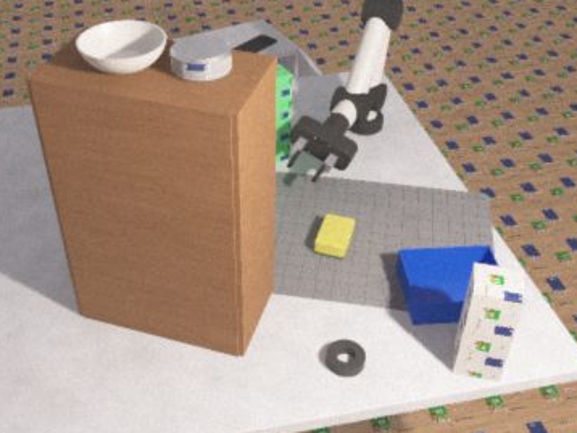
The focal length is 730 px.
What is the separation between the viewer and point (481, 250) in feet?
4.571

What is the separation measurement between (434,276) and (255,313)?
1.197ft

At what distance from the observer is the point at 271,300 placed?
4.388 feet

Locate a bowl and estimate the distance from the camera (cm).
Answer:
(121, 45), 105.4 cm

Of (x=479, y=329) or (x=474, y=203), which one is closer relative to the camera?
(x=479, y=329)

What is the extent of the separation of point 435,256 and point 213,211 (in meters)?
0.529

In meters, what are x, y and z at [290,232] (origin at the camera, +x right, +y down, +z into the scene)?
(0.004, 0.033, 1.484)

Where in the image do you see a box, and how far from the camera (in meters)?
(489, 321), 1.127 meters

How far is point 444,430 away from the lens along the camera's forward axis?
2.218 metres

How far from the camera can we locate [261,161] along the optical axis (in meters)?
1.093

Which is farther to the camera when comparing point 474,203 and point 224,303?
point 474,203

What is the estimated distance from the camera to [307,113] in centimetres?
184.2

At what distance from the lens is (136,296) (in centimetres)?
121.3

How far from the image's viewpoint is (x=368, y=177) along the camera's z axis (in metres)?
1.635

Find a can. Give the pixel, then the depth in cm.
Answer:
(200, 58), 97.2 cm

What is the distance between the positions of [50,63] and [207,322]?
0.478 metres

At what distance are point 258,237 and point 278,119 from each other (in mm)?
497

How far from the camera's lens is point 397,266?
1.392 meters

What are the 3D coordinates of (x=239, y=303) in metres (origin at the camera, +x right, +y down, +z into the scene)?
(-0.078, 0.138, 1.152)
